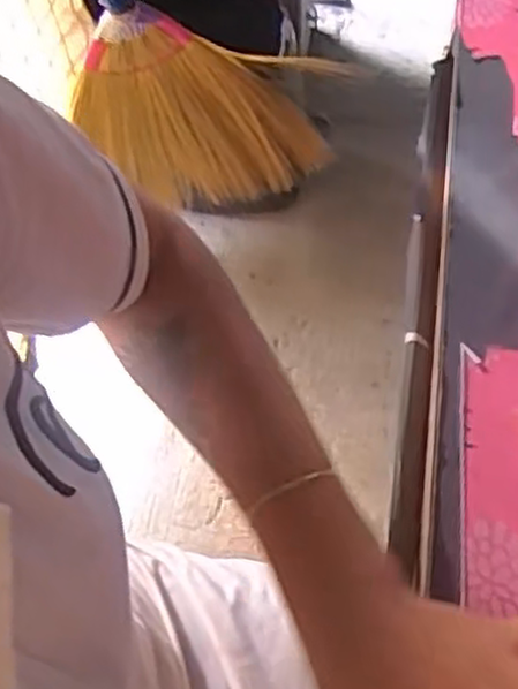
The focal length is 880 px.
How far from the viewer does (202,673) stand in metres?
0.571

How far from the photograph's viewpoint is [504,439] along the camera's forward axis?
49.2 centimetres

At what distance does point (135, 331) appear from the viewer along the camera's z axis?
0.457 metres

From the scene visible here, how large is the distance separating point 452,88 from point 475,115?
36mm

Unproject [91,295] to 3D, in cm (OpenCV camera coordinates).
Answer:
(-7.2, -2.2, 39.3)

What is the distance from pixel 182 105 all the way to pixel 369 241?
465mm

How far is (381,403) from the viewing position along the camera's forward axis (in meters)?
1.518

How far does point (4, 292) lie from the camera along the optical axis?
335 mm

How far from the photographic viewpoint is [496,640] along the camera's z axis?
36.0 cm

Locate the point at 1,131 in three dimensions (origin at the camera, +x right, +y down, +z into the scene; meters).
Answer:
(-0.091, -0.077, 0.326)

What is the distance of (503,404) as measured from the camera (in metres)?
0.504

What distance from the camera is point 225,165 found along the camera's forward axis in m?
1.594

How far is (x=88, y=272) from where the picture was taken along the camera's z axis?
1.267ft

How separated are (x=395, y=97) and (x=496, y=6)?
3.562 feet

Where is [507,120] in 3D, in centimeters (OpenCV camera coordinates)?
(18.2, -16.4, 62.1)
